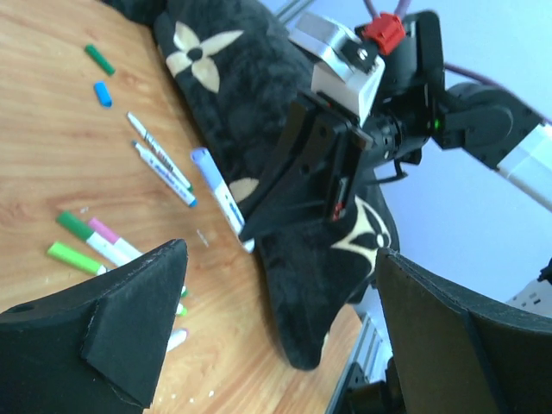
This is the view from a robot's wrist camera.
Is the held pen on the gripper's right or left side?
left
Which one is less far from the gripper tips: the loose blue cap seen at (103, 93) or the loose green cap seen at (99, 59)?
the loose blue cap
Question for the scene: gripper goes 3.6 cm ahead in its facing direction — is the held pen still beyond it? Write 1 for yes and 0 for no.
1
